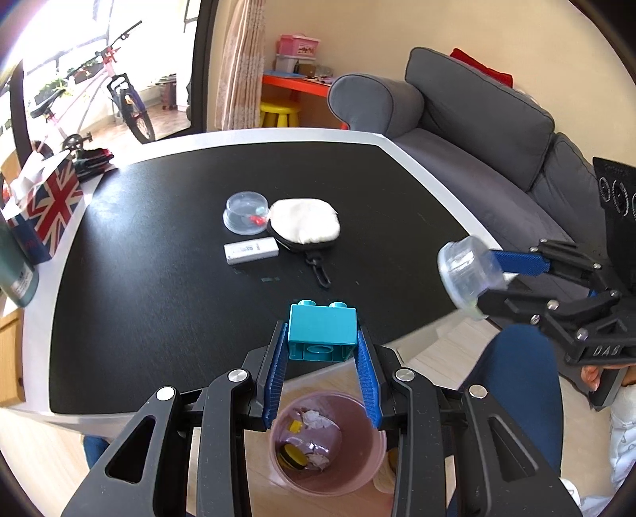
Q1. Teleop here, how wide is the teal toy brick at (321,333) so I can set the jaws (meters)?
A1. ~0.031 meters.

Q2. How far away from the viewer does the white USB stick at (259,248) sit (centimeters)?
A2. ~25.5 centimeters.

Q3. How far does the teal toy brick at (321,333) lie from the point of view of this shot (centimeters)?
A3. ~10.6 centimeters.

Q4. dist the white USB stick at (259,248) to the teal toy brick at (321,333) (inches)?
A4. ~6.7 inches.

